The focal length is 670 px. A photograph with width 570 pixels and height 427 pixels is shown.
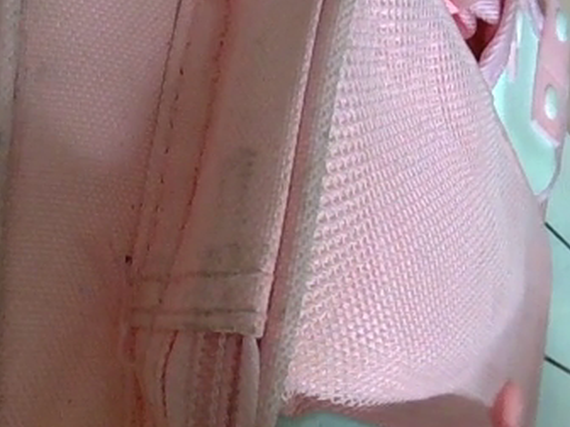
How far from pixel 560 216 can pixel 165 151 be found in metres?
0.520

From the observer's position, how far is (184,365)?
8.3 cm

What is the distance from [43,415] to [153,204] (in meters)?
0.035

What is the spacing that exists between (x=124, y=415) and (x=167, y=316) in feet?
0.065

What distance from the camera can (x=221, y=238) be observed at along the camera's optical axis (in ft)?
0.286

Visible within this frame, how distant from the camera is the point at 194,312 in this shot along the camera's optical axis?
3.35 inches

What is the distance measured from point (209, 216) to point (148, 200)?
17mm

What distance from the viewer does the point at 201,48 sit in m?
0.108

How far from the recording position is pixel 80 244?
94 mm

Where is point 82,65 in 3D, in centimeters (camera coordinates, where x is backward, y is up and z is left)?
(-9.6, 2.1, 2.9)

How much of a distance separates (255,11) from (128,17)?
0.019 meters

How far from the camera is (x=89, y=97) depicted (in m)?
0.097

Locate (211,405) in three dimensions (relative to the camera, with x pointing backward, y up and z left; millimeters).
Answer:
(-80, -23, 9)

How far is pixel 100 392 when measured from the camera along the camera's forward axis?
9.5 cm

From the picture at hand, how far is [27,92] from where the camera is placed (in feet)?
0.293

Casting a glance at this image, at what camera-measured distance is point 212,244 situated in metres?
0.088

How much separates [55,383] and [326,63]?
5.8cm

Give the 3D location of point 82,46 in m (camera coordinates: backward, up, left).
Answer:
(-0.096, 0.024, 0.029)
